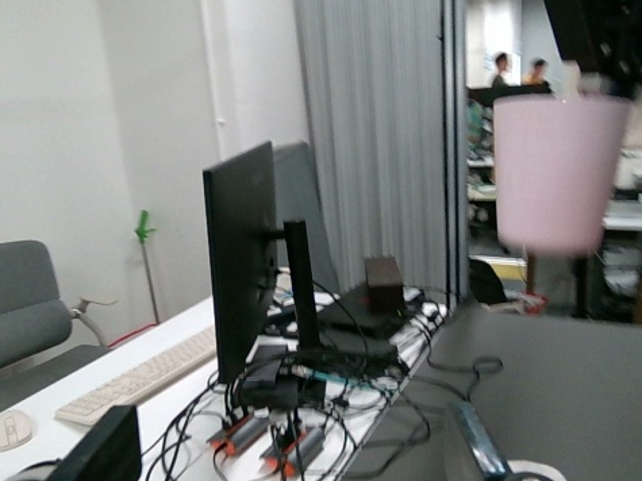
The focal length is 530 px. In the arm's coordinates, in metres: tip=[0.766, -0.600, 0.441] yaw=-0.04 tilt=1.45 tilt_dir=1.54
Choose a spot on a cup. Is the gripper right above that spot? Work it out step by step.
Cup: pixel (557, 172)
Where the gripper would land: below the picture
Offset right in the picture ~ 0.154 m
Offset up in the picture ~ 0.170 m
Picture right, in the arm's axes = (cos(yaw), sin(yaw)) = (cos(-0.04), sin(-0.04)) = (0.999, -0.040)
Picture up, in the arm's axes = (-sin(yaw), cos(yaw)) = (0.040, 0.999)
Move = offset right * picture right + offset up * picture up = 0.154 * (0.999, -0.040) + 0.170 * (0.040, 0.999) = (0.161, 0.164) m
New position = tip + move = (0.766, -0.600) + (0.161, 0.164) = (0.927, -0.436) m
Distance to move = sqrt(0.161**2 + 0.164**2) = 0.230 m
Lined up (within 0.02 m)? 0.230 >= 0.02, so no
